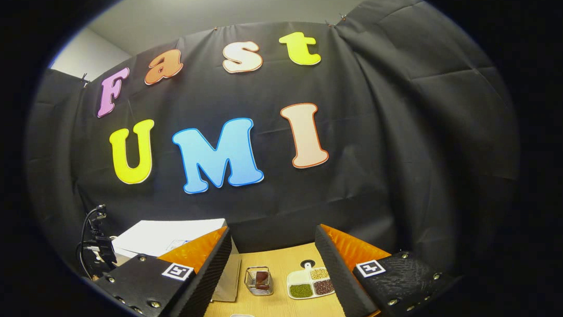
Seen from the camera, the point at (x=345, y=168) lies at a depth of 28 inches.
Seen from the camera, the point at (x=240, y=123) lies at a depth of 26 inches.
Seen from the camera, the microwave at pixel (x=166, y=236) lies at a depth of 15 inches.
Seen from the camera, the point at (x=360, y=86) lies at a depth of 27 inches.
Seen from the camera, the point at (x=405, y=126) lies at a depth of 22 inches.
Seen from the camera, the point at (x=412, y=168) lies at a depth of 22 inches.
